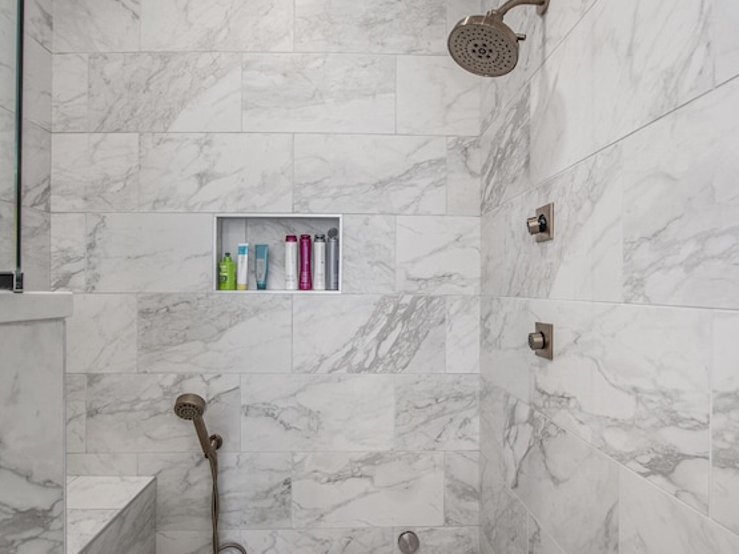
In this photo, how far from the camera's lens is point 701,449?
0.68 meters

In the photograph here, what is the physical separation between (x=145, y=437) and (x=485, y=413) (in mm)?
1160

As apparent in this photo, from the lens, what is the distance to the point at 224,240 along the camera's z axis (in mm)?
1820

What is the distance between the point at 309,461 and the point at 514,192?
3.64ft

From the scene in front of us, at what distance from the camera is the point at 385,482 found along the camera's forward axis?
1.77 meters

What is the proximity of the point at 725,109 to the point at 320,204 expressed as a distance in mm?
1286

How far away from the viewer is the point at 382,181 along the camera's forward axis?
1.78 metres

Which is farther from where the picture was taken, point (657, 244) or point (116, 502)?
point (116, 502)

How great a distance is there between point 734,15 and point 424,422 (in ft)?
4.73

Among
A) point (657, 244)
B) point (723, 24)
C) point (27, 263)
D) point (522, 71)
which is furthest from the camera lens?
point (27, 263)

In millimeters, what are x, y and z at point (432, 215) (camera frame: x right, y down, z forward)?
(217, -216, 1787)

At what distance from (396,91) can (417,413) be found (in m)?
1.12

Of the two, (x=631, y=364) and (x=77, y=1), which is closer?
(x=631, y=364)

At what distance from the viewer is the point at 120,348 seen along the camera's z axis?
1.74 meters

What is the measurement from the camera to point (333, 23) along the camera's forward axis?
69.5 inches

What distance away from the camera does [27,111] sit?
163 centimetres

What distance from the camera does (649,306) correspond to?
0.80 metres

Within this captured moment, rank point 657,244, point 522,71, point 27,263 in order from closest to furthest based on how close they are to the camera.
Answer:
point 657,244, point 522,71, point 27,263

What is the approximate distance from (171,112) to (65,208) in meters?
0.50

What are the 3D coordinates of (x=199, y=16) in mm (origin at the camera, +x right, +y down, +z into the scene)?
(-590, -900, 1754)

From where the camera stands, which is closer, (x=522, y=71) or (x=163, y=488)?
(x=522, y=71)

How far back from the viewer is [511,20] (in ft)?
4.81

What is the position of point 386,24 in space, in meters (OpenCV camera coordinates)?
(0.06, -0.88, 1.77)
